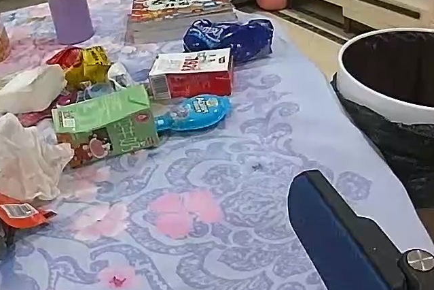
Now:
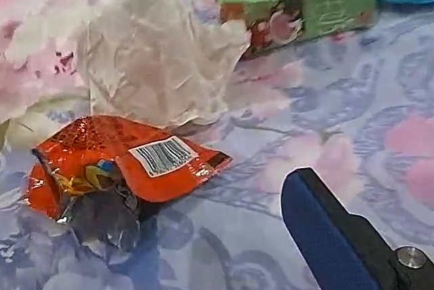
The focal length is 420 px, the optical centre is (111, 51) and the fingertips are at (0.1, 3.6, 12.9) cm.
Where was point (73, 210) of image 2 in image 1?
out of view
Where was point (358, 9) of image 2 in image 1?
[145, 136]
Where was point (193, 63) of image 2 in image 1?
[38, 166]
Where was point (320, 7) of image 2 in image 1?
[119, 135]
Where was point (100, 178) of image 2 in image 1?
out of view
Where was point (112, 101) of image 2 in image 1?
out of view
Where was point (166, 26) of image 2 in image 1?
[22, 145]
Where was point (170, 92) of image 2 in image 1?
[25, 182]
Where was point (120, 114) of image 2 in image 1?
out of view
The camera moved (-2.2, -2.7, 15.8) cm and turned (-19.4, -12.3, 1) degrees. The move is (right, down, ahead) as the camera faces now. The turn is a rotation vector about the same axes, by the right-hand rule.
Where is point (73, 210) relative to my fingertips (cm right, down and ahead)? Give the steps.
In image 1: out of view, so can't triangulate
Depth: about 15.1 cm
Right of the camera: about -1.5 cm
Down from the camera: about 6.1 cm
From the fingertips = (right, down, depth) - fingertips = (-1.5, 6.1, 15.1) - (0.1, 3.6, 12.9) = (-1.6, 2.5, 2.2) cm
Would the fingertips close on that exact spot? no
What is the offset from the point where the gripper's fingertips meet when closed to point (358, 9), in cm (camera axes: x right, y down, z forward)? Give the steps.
In image 1: (145, 136)
Lens distortion: too large to triangulate
Depth: about 19.0 cm
Right of the camera: about 12.8 cm
Down from the camera: about -2.1 cm
From the fingertips = (right, down, depth) - fingertips = (12.8, -2.1, 19.0) - (0.1, 3.6, 12.9) = (12.7, -5.7, 6.1) cm
Would the fingertips close on that exact spot? no
